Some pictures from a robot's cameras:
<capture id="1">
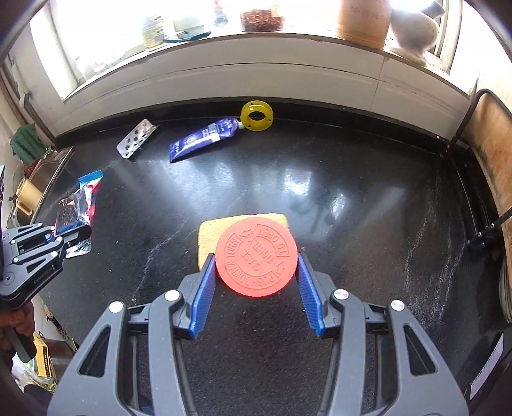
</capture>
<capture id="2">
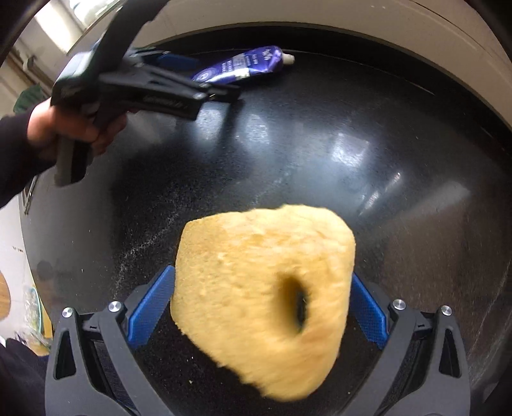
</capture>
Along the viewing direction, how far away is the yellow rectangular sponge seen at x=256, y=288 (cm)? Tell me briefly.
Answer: Around 8.5 centimeters.
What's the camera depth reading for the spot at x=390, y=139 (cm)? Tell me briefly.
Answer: Around 14.1 centimeters.
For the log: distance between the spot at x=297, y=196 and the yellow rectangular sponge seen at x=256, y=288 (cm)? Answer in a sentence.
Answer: They're about 7.9 centimeters apart.
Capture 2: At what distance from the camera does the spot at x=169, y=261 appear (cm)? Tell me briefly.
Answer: Close to 14.3 centimeters.
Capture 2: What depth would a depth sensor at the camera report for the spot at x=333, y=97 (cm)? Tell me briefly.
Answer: Maybe 16.4 centimeters.
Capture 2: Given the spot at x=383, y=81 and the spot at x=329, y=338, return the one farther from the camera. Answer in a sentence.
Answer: The spot at x=383, y=81 is more distant.
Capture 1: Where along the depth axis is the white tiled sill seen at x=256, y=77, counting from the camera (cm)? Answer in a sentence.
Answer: Its depth is about 29.8 centimeters.
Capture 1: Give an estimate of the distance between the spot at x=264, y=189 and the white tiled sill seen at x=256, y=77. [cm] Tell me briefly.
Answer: approx 21.4 centimeters
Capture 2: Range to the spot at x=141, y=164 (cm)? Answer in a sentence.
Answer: I'd estimate 18.1 centimeters.
